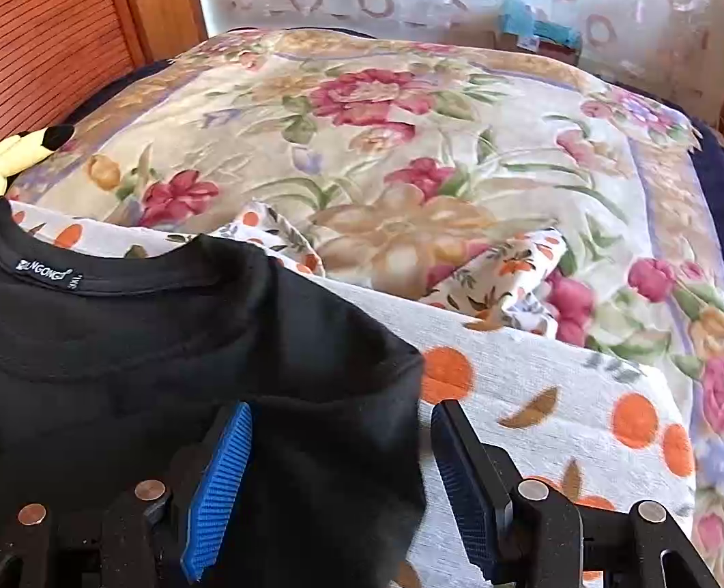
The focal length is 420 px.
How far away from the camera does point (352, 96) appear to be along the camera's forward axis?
771mm

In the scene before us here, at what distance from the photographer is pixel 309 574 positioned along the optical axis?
0.087 metres

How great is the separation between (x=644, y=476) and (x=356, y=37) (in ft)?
3.862

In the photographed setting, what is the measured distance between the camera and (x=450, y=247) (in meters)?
0.495

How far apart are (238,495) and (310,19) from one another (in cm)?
193.7

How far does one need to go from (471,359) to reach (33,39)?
1099 mm

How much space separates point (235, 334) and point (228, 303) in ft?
0.043

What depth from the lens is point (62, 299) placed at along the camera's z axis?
147 millimetres

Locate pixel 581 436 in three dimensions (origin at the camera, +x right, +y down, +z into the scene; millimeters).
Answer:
(65, 41, 108)

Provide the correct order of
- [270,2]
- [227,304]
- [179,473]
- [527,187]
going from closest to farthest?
[179,473] < [227,304] < [527,187] < [270,2]

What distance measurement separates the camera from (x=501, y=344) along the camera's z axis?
0.425ft

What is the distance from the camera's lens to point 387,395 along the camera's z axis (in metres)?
0.111

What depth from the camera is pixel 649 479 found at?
3.84 inches

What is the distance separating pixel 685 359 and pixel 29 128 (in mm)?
1274

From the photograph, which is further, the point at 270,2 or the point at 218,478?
the point at 270,2

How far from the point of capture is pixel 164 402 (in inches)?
4.77

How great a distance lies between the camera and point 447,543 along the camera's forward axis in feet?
0.310

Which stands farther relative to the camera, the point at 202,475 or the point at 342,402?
the point at 342,402

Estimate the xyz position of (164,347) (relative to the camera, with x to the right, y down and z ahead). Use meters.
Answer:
(-0.066, 0.018, 0.132)

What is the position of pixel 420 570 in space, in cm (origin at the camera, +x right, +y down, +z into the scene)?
(1.5, 6.9, 8.9)

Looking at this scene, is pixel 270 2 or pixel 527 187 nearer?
pixel 527 187

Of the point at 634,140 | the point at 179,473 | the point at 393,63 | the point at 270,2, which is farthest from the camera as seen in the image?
the point at 270,2

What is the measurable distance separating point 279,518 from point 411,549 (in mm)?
35
